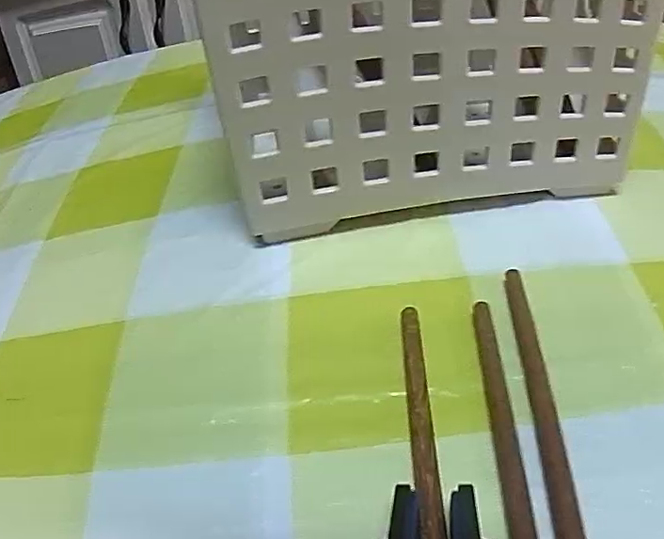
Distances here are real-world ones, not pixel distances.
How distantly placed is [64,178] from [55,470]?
0.17 meters

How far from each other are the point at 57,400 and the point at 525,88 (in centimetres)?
17.8

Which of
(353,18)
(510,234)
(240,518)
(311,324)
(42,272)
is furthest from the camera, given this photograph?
(42,272)

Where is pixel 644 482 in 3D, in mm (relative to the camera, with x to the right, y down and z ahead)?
(77, 51, 121)

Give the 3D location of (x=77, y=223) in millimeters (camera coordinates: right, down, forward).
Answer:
(-114, -24, 242)

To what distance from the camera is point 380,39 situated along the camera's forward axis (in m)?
0.16

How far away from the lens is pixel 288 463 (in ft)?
0.46

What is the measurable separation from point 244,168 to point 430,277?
6.9cm

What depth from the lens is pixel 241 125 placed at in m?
0.17

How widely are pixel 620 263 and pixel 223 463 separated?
0.14m

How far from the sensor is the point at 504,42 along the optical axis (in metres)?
0.16

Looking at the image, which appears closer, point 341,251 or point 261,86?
point 261,86

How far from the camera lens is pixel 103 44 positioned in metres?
0.79

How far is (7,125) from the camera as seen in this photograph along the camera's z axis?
1.183ft

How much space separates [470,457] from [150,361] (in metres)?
0.10

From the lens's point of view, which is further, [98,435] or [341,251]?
[341,251]

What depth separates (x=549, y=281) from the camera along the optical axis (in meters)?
0.18

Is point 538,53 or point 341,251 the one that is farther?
point 341,251

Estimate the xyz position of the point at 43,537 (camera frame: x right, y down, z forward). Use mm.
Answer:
(-82, 68, 133)

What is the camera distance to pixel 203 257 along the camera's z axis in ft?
0.68

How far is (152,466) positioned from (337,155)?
4.27 inches

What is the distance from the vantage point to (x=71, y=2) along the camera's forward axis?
0.76 metres

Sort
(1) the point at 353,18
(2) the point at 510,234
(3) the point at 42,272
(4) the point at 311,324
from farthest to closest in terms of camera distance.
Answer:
(3) the point at 42,272
(2) the point at 510,234
(4) the point at 311,324
(1) the point at 353,18
